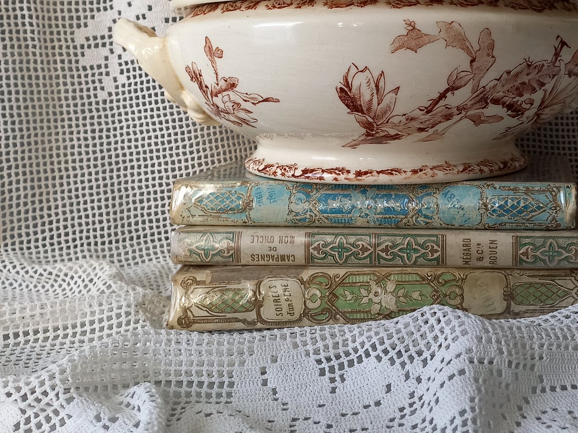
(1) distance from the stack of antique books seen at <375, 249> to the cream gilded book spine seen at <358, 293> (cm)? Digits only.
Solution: 2.3
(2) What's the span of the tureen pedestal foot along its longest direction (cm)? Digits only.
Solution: 14.3
